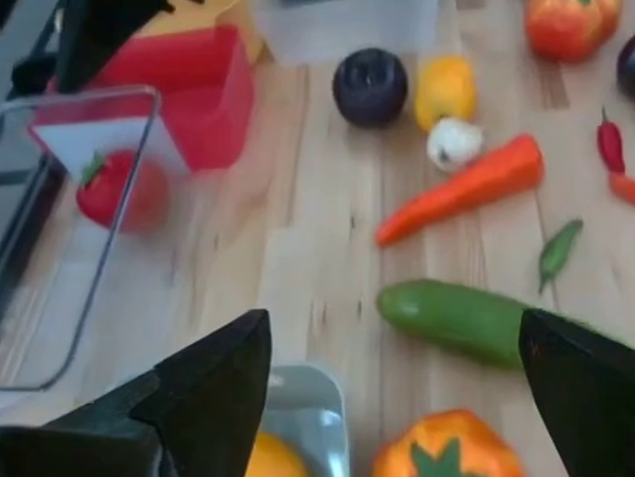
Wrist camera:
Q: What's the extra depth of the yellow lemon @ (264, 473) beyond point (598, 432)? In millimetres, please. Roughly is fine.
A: Around 175 millimetres deeper.
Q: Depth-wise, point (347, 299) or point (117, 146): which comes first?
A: The nearer one is point (347, 299).
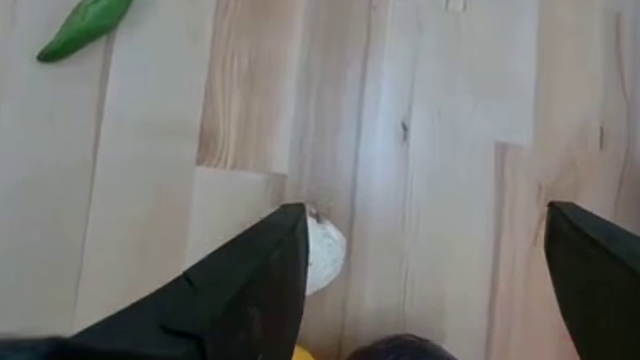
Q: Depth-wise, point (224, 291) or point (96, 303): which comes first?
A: The nearer one is point (224, 291).
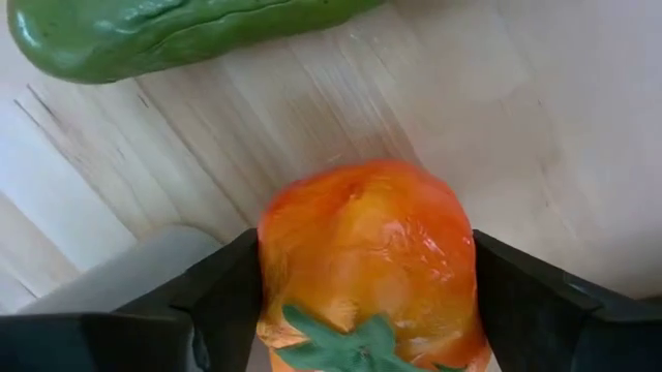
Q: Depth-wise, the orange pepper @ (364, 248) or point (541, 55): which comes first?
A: The nearer one is the orange pepper @ (364, 248).
